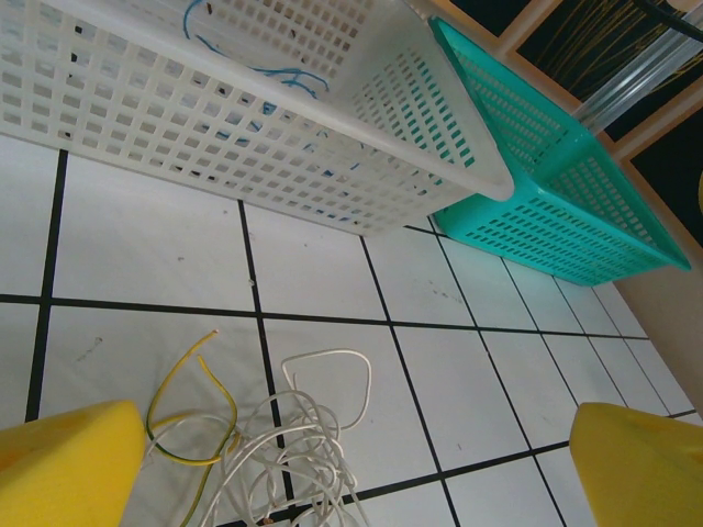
Prompt: Determine the displacement, expressed in the gripper frame, that brings the fingertips to the white basket at (105, 82).
[1] 10.3cm right, 6.1cm up, 12.4cm forward [2] 10.3cm left, 6.1cm down, 12.4cm forward [3] 10.3cm right, 6.1cm down, 12.4cm forward [4] 10.3cm left, 6.1cm up, 12.4cm forward
Response: 4

Prompt: gripper pushed 10cm where it points... still short of the teal basket at (577, 224)?
[1] No [2] Yes
Response: 2

Prompt: Relative to the gripper, how far over to the left or right is the teal basket at (577, 224)?
[1] 20.6cm left [2] 20.6cm right
Response: 2

